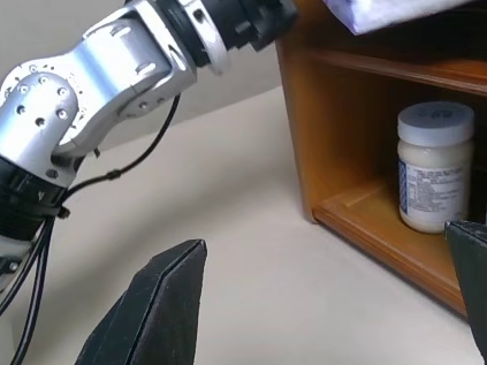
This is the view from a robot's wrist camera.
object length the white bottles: 10.2cm
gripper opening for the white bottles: 5.1cm
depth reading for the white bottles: 33.0cm
